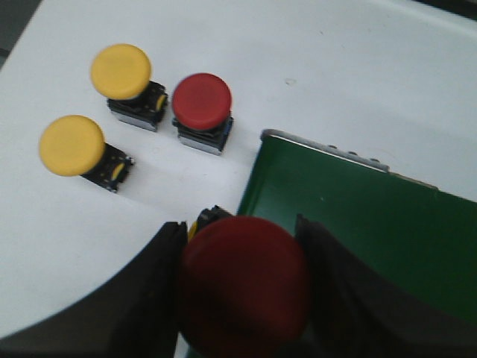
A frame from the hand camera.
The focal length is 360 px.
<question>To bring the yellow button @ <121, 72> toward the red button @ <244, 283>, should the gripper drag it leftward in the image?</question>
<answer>no</answer>
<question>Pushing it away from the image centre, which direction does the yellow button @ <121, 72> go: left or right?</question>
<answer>left</answer>
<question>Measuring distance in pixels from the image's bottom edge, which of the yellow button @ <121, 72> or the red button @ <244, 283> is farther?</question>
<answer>the yellow button</answer>
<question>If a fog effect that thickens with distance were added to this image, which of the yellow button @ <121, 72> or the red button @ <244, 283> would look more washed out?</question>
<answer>the yellow button</answer>
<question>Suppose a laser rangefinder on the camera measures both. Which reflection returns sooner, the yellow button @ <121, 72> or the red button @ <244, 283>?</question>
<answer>the red button</answer>
